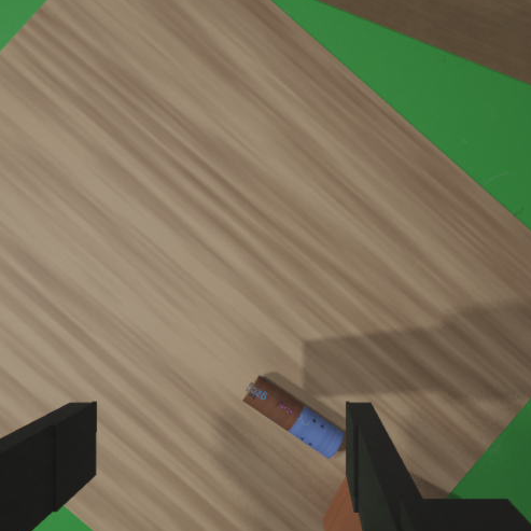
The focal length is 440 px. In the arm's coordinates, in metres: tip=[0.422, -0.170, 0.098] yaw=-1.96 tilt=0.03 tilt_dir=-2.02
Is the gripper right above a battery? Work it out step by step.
Battery: pixel (293, 417)
Where the gripper would land: (247, 378)
Gap right in the picture ~ 0.023 m
Gap up in the picture ~ -0.014 m
Picture right, in the arm's axes = (cos(yaw), sin(yaw)) = (cos(-1.96), sin(-1.96)) = (-0.379, -0.925)
Picture up, in the arm's axes = (-sin(yaw), cos(yaw)) = (0.925, -0.379)
Move = gap right * picture right + gap up * picture up = 0.023 * (-0.379, -0.925) + (-0.014) * (0.925, -0.379) = (-0.022, -0.016) m
Goal = tip + move = (0.422, -0.170) + (-0.022, -0.016) = (0.400, -0.186) m
Length of the move = sqrt((-0.022)**2 + (-0.016)**2) = 0.027 m
Lined up (within 0.02 m)? 0.027 >= 0.02, so no
